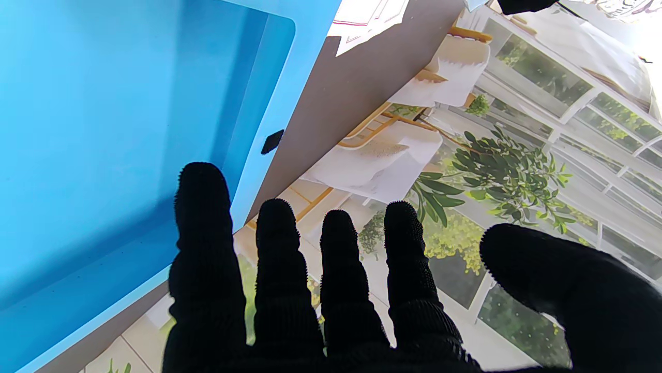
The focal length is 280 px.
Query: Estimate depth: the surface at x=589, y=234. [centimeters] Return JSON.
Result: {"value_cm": 63.2}
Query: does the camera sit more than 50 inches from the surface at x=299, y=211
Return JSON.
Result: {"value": false}
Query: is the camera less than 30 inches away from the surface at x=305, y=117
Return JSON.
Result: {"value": true}
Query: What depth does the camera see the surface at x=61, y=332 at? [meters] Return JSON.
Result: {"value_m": 0.208}
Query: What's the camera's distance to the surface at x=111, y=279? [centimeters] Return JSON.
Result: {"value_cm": 24.4}
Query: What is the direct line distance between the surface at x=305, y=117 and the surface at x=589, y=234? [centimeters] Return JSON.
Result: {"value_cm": 68.2}
